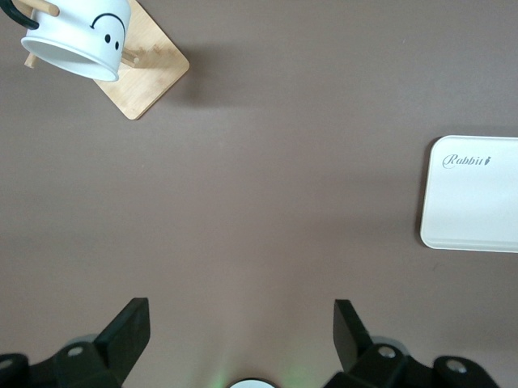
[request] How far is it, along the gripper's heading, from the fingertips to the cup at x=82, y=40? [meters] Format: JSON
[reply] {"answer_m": 0.170}
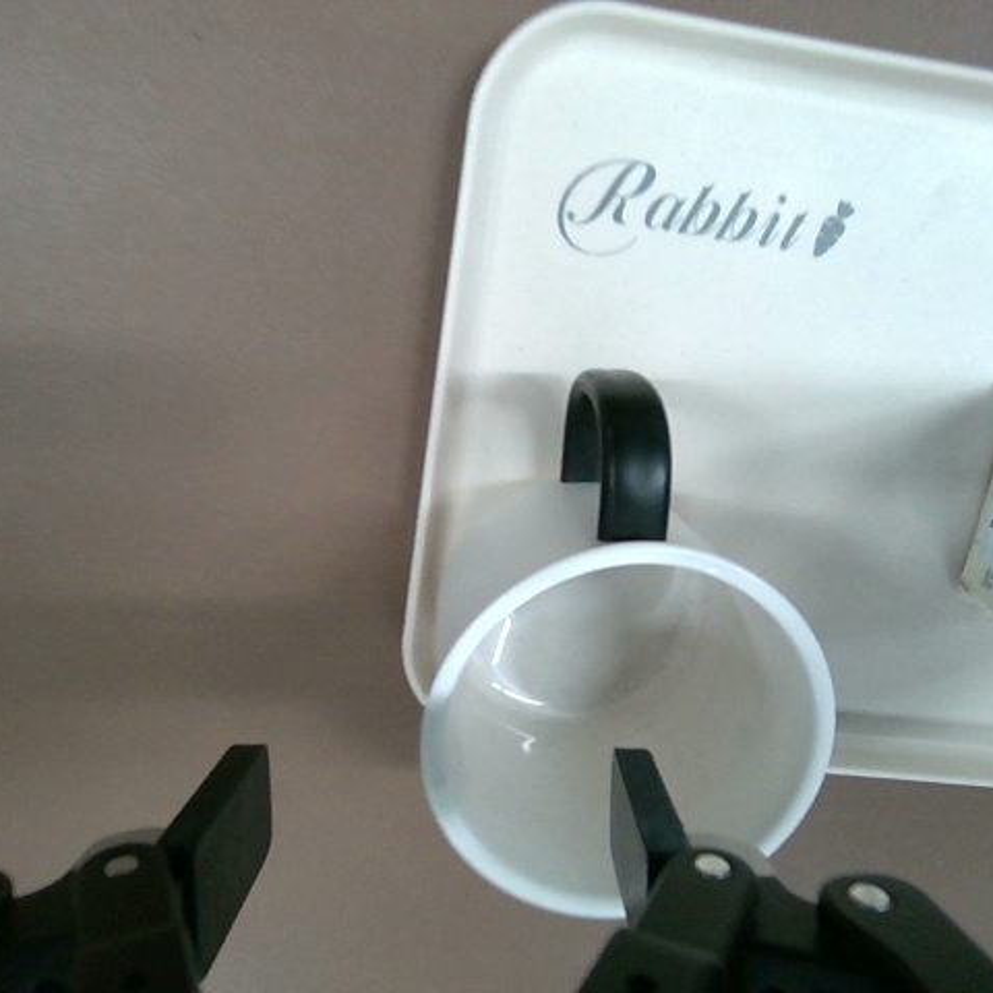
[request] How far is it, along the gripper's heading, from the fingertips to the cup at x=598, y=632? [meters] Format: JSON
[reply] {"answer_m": 0.102}
